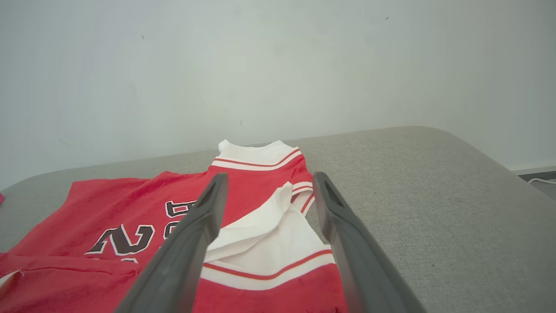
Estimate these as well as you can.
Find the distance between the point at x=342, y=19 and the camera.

~45.5 centimetres

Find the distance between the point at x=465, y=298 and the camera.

~16.7 centimetres

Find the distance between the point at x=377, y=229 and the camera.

~22.9 centimetres

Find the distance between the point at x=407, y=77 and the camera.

~51.0 centimetres

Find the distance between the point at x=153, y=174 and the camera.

~38.4 centimetres

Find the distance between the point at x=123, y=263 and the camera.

~21.9 centimetres

